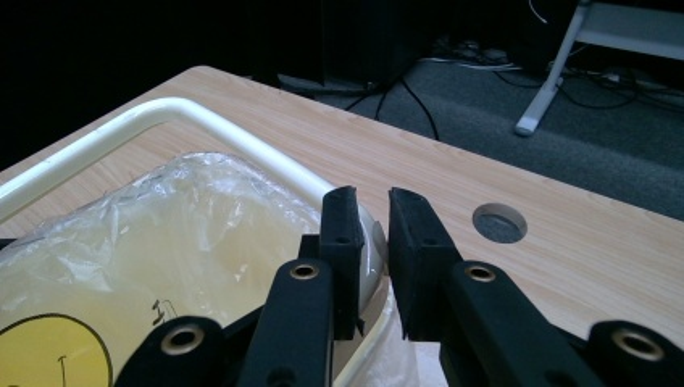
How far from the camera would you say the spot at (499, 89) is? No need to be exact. 164 centimetres.
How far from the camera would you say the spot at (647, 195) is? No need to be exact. 115 centimetres.
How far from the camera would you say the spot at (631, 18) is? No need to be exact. 132 centimetres.
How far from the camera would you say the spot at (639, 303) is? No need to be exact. 27 centimetres.
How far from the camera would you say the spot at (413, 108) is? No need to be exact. 158 centimetres.
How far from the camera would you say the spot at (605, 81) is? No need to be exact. 163 centimetres.
